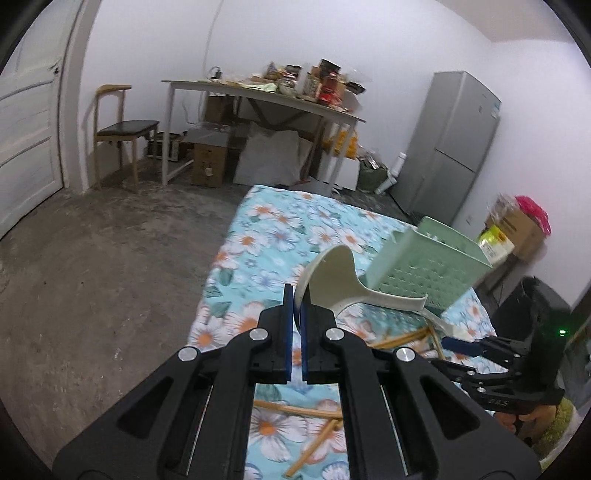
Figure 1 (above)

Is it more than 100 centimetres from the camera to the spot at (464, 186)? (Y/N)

Y

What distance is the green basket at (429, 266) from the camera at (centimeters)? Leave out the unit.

27

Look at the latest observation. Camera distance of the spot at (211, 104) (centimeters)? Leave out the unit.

162

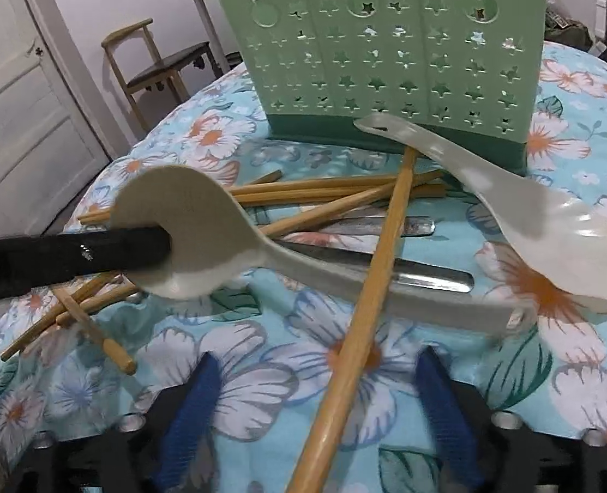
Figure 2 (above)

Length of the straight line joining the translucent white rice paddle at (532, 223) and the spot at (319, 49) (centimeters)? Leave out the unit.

14

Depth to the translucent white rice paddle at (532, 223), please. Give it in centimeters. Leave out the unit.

13

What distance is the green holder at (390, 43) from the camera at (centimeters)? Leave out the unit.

15

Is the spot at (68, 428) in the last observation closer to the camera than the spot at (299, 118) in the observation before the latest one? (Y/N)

Y

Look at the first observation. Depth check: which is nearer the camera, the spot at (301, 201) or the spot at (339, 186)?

spot at (301, 201)

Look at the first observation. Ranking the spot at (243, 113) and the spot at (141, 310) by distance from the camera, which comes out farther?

spot at (243, 113)

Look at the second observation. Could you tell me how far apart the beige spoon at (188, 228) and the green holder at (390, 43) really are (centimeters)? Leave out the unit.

14

